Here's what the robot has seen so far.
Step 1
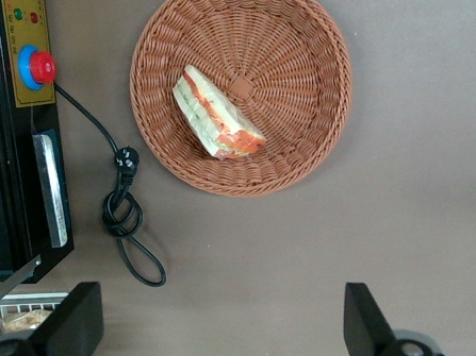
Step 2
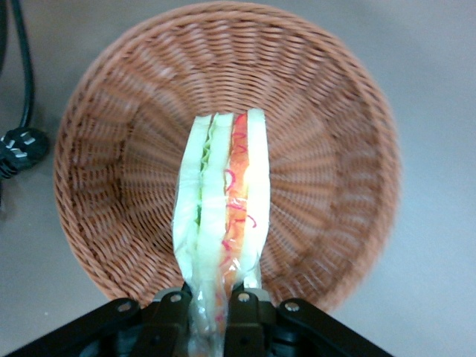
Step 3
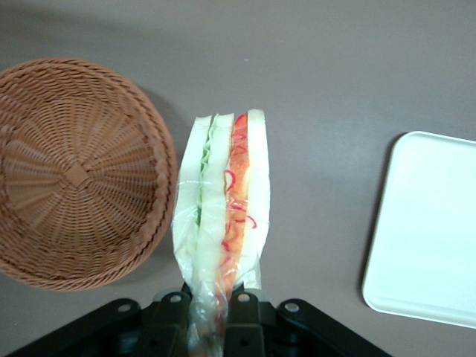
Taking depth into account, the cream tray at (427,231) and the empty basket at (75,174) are 50.6 cm apart.
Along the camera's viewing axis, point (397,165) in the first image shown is 60.5 cm out.
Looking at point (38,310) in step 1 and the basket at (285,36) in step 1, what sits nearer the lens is the basket at (285,36) in step 1.
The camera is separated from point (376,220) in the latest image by 41.9 cm.
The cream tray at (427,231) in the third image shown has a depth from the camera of 41.7 cm.
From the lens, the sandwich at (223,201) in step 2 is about 13.4 cm away.
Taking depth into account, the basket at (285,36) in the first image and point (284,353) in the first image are 50.6 cm apart.
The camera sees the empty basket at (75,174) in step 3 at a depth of 39.3 cm.
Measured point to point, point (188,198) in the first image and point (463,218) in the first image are 42.3 cm apart.
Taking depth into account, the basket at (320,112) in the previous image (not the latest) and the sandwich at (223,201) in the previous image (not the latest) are 18.0 cm apart.
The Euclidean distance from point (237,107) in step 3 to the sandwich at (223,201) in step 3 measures 29.4 cm.
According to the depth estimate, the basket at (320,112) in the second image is 27.4 cm from the camera.
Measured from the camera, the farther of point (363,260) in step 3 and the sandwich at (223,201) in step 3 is point (363,260) in step 3.
